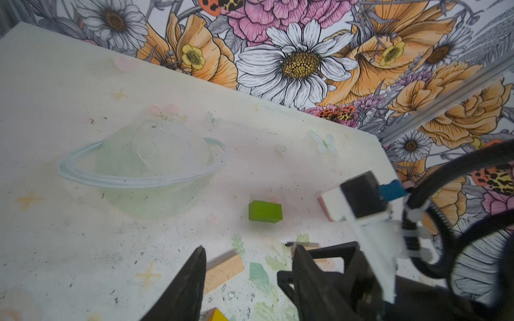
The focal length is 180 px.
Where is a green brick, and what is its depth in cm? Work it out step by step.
Pixel: (263, 211)
Opposite edges: (248, 209), (282, 213)
Apparent span = sqrt((282 - 248)^2 + (213 - 209)^2) = 34 px
Physical span ≈ 6.6 cm
Distance = focal length * physical span / apparent span = 180 * 6.6 / 34 = 34.9 cm
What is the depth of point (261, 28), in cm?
42.2
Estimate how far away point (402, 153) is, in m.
0.758
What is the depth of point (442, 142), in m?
0.648
